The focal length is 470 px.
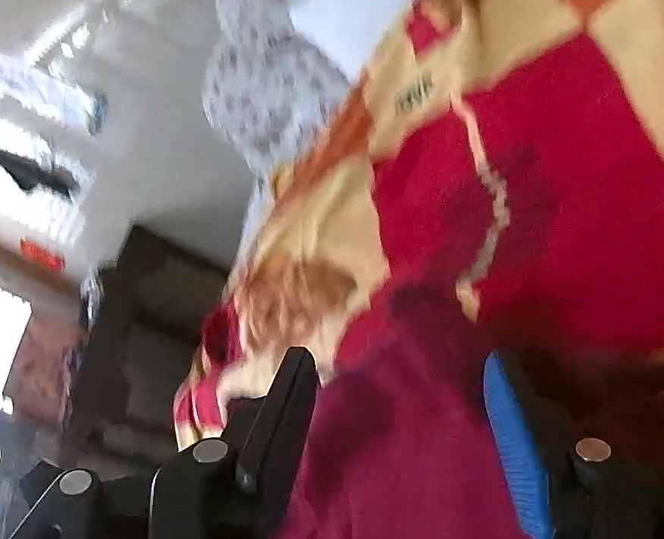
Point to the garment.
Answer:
[412,501]

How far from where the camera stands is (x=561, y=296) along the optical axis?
0.659 feet

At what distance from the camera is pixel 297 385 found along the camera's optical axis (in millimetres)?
104

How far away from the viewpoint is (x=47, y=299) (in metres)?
2.24

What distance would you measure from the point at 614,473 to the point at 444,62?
1.340 ft

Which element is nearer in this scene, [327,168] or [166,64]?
[327,168]

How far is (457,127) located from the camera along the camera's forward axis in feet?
1.22

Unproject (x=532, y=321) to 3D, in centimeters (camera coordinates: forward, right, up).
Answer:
(21.0, 9.5, -2.6)

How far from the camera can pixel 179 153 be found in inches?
61.66

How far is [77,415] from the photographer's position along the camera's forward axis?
56.51 inches

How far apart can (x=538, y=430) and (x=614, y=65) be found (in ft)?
0.87

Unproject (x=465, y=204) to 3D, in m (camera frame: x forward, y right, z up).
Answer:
(0.360, 0.105, 0.051)

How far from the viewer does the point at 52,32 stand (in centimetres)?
119.2

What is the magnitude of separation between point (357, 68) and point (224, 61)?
1.240 ft

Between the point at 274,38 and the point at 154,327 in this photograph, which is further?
the point at 154,327

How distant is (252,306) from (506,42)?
40.6 cm

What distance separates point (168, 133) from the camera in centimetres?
149.8

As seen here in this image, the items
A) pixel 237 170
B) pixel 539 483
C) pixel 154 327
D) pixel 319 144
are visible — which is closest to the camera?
pixel 539 483
